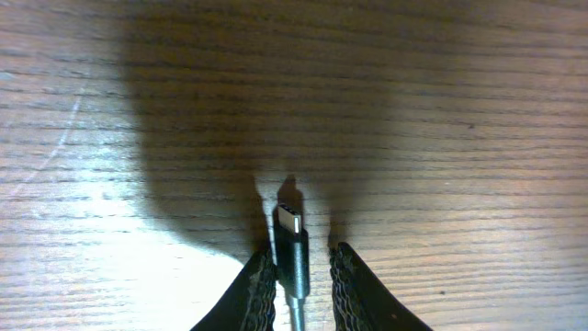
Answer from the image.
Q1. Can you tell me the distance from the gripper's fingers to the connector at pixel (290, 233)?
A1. Straight-line range from the fingertips to the connector at pixel (290, 233): 0.018 meters.

